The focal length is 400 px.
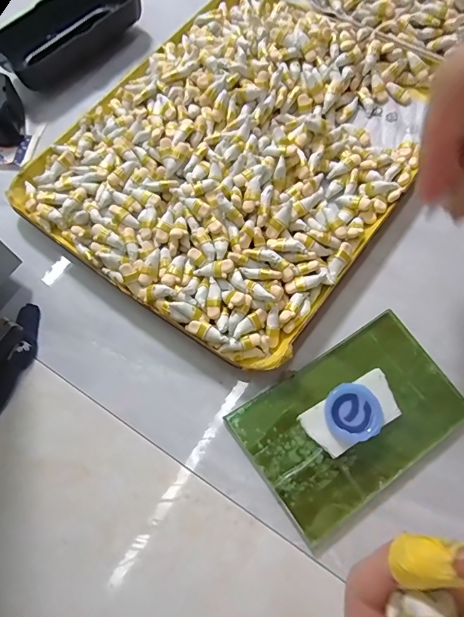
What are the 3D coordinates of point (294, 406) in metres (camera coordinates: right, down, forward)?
(0.031, 0.049, 0.197)

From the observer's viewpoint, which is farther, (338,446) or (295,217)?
(295,217)

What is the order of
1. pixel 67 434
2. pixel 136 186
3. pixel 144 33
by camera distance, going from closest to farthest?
pixel 67 434 < pixel 136 186 < pixel 144 33

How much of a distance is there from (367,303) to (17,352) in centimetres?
19.4

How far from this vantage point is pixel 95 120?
10.31 inches

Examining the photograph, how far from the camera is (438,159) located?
0.484 ft

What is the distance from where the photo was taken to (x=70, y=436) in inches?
7.94

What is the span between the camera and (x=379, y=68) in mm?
271

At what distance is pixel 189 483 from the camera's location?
0.620 feet

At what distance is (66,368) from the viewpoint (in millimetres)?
215

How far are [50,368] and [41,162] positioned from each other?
0.135 m

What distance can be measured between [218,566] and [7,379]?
0.144 m

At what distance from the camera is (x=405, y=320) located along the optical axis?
0.219 m

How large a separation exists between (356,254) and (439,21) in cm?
18.3

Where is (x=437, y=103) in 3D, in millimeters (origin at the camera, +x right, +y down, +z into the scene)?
(70, -69, 139)

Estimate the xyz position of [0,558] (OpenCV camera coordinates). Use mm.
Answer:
(-107, 116, 177)

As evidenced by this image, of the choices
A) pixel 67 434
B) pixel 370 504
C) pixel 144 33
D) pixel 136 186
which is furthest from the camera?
pixel 144 33

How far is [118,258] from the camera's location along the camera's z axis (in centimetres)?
22.4

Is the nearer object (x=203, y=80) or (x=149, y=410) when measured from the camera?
(x=149, y=410)

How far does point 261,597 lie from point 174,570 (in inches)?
1.61

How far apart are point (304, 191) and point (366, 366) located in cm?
10.6

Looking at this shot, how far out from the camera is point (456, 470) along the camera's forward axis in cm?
18.6

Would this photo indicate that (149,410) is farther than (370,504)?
Yes
